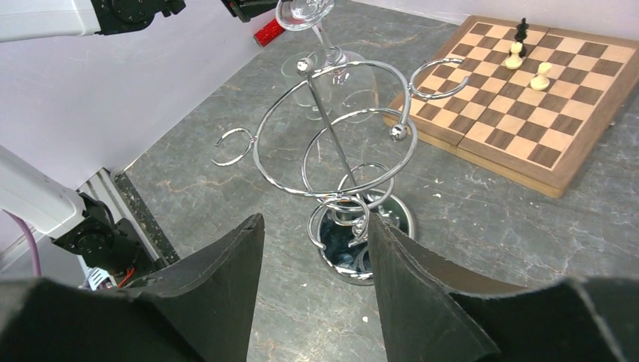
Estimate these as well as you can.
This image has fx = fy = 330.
end effector tip to the chessboard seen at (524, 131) distance: 17 in.
